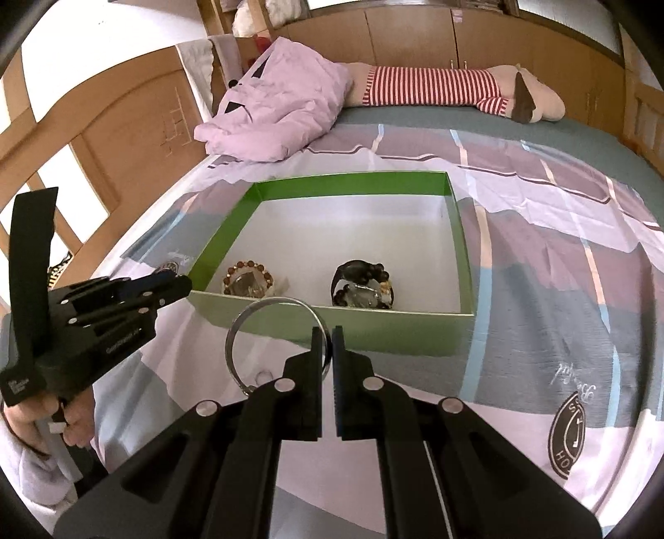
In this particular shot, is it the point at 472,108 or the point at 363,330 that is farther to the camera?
the point at 472,108

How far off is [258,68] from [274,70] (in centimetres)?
8.0

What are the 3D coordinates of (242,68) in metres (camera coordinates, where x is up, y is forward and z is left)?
(0.788, 0.724, 0.338)

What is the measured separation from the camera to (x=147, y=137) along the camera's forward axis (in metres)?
0.50

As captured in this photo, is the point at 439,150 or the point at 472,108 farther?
the point at 472,108

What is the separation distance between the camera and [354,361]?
96 mm

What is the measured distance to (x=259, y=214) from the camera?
0.38 metres

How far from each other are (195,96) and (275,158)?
1.390 feet

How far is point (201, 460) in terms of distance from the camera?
0.05 m

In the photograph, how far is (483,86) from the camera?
61.4cm

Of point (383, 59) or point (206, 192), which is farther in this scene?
point (383, 59)

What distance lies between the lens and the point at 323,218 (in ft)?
1.24

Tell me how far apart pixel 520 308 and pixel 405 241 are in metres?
0.17

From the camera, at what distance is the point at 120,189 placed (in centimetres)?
46.6

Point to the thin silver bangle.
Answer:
(248,319)

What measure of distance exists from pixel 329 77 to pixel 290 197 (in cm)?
59.3

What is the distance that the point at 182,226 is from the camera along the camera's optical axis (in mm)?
480

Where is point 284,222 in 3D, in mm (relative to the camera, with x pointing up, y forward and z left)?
(76, 396, 70)
